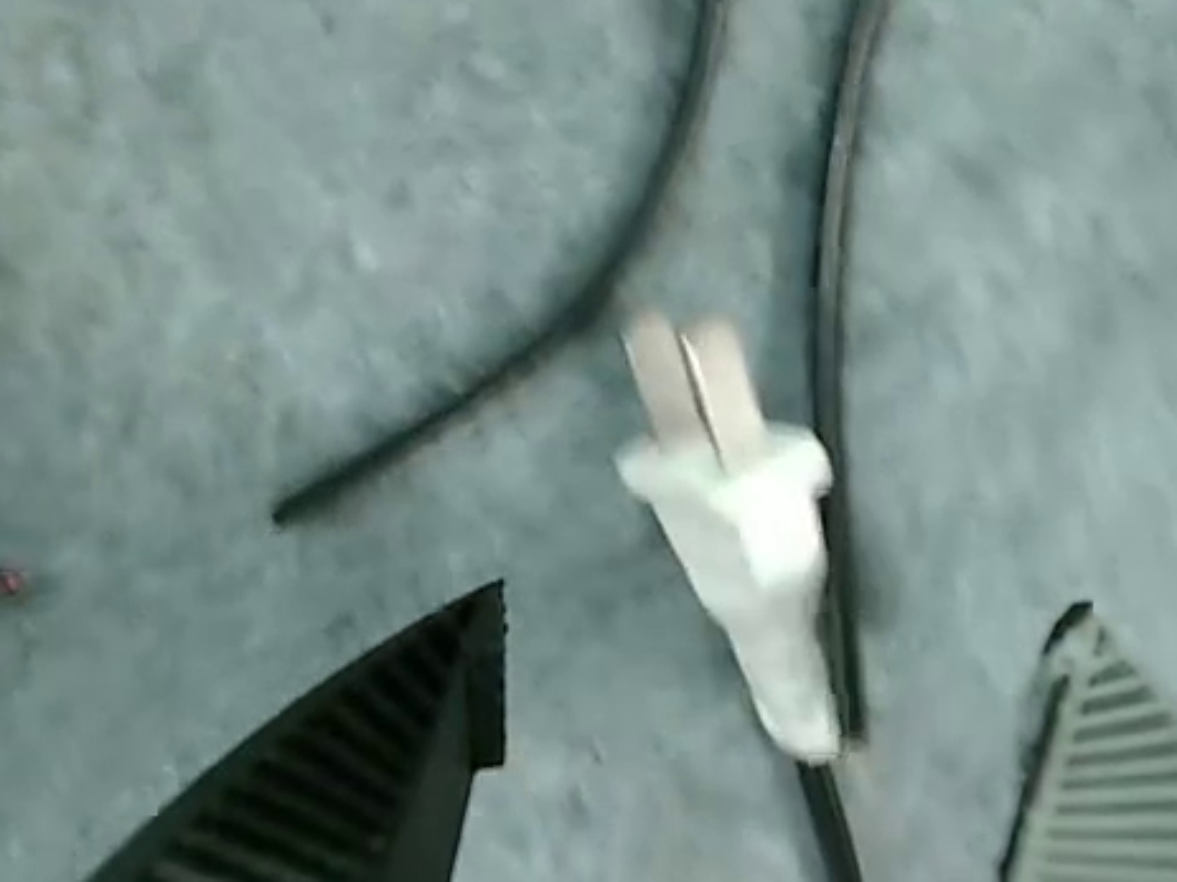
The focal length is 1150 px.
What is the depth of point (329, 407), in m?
0.15
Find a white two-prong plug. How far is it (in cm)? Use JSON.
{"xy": [730, 481], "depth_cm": 12.5}
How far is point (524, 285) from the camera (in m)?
0.14
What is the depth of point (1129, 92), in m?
0.12
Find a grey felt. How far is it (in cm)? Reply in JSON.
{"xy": [171, 156], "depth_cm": 14.1}
